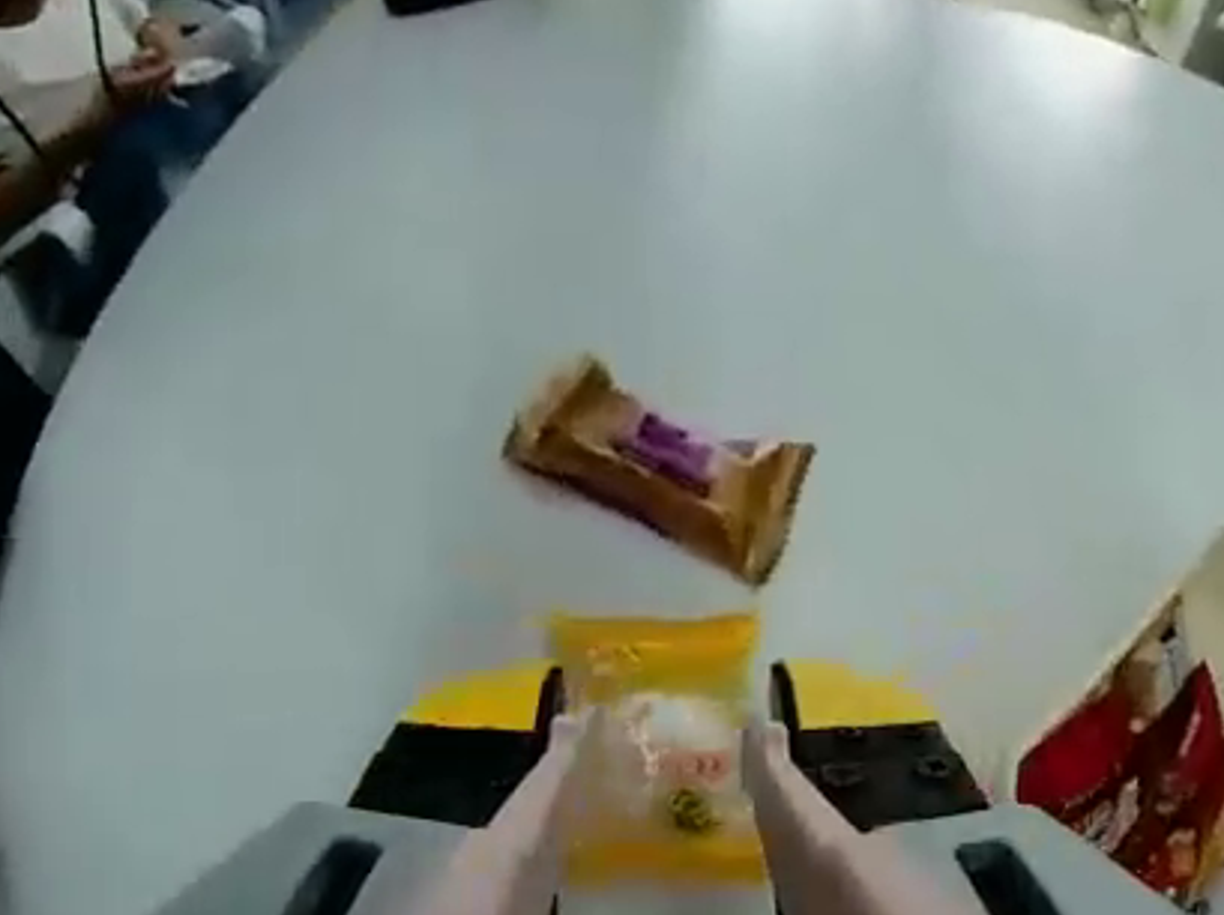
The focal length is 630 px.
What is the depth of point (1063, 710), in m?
0.12
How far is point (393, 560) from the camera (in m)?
0.17
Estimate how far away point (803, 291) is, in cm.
23.4
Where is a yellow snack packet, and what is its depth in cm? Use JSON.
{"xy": [662, 796], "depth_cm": 12.0}
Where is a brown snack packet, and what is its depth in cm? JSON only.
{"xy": [722, 497], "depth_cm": 16.6}
